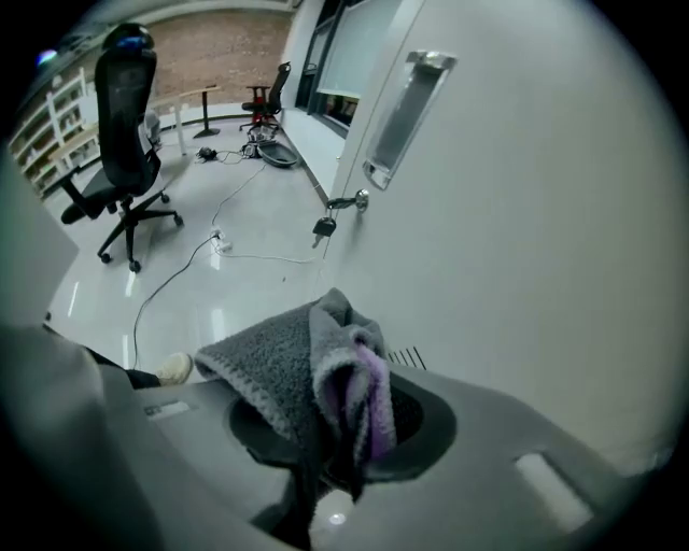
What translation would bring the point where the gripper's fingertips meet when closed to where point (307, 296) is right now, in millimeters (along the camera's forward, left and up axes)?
(656, 171, -50)

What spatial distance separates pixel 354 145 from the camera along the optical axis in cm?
12.4

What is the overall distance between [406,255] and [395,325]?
6.3 centimetres

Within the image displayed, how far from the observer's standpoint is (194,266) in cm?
66.4

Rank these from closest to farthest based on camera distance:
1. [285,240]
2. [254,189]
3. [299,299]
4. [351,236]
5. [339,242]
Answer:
1. [351,236]
2. [339,242]
3. [299,299]
4. [285,240]
5. [254,189]

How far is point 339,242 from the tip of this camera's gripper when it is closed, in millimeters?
130

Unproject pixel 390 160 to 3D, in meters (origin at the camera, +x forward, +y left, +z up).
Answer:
(0.100, -0.033, 0.082)

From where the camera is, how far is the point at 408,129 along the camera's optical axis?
0.261 ft

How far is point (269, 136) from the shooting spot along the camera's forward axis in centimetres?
165.6

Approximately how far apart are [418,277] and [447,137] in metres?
0.09

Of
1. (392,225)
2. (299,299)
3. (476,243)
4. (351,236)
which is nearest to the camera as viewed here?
(476,243)

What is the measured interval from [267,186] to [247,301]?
3.115ft

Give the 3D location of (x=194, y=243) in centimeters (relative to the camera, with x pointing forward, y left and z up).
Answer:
(72.1, 85.3, 17.8)

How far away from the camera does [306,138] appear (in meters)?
1.36

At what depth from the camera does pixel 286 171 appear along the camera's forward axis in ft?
4.27

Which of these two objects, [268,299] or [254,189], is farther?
[254,189]

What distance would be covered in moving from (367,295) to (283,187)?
1.32m

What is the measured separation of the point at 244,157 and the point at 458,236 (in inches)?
79.12

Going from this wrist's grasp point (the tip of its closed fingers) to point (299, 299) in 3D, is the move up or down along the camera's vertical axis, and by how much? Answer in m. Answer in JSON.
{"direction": "down", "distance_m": 0.063}

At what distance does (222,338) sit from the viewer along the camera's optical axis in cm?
56.2

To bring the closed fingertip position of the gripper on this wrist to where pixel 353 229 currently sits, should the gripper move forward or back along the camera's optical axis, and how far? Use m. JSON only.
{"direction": "forward", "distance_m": 0.057}

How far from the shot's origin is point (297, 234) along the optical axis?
0.94m

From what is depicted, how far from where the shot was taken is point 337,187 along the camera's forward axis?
6.63 inches

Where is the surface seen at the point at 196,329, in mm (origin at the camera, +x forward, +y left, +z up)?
(539, 640, -237)

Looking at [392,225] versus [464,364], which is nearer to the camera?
[464,364]

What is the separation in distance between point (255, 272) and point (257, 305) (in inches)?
6.75

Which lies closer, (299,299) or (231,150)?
(299,299)
